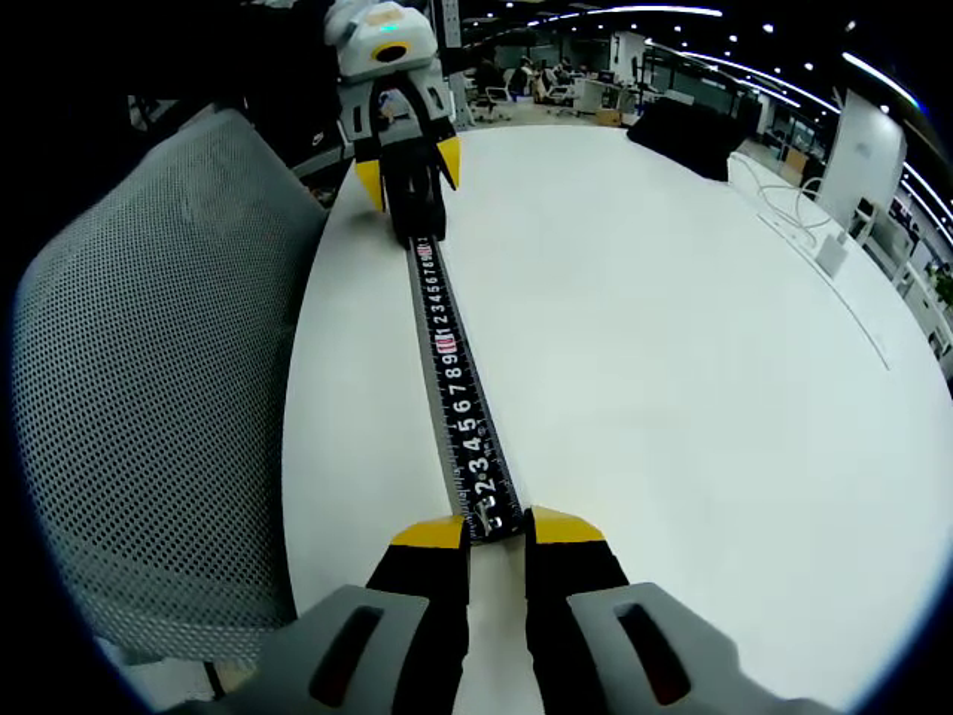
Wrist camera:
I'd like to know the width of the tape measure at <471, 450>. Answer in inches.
1.0 inches wide.
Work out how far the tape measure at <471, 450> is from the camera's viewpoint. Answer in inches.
The camera is 5.4 inches from the tape measure at <471, 450>.
